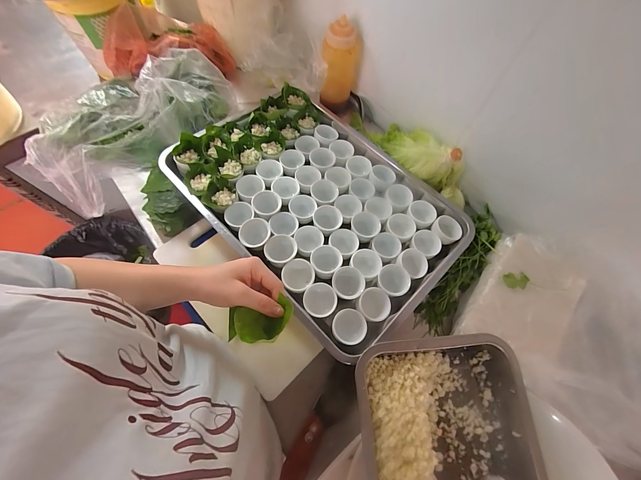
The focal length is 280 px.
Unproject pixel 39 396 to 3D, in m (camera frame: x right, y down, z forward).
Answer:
(-0.160, 0.089, 0.160)

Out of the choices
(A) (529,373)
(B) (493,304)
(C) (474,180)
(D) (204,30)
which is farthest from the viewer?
(D) (204,30)

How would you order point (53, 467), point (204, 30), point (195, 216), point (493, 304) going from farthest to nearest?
point (204, 30)
point (195, 216)
point (493, 304)
point (53, 467)

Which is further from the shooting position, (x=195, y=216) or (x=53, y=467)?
(x=195, y=216)

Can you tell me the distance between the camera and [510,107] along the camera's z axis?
45.1cm

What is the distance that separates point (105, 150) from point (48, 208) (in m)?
0.574

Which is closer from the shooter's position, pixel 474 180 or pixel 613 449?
pixel 613 449

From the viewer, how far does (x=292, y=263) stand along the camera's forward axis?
440 mm

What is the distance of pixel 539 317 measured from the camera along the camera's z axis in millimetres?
427

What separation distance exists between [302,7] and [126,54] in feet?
1.319

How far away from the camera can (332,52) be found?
0.543 meters

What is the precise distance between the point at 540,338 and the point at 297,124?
565 millimetres

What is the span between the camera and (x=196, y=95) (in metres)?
0.522

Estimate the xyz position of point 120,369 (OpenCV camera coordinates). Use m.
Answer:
(-0.149, 0.097, 0.209)

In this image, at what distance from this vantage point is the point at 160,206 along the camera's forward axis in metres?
0.492

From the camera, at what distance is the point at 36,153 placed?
445 mm

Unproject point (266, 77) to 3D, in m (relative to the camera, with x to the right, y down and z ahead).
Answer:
(-0.125, -0.375, 0.650)

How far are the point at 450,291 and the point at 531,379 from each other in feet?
0.504

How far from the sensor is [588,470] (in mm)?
349

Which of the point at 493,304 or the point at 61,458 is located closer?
the point at 61,458

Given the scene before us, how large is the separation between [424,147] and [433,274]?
25.2cm

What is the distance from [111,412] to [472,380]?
402mm

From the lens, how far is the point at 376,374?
356 millimetres
